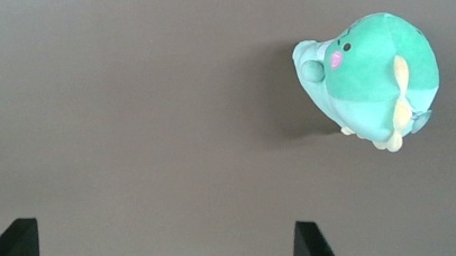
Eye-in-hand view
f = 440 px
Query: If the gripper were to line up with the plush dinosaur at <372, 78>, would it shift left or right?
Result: right
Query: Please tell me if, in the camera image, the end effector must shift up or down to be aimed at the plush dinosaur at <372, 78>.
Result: up
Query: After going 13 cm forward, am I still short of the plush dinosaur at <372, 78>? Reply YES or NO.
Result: YES
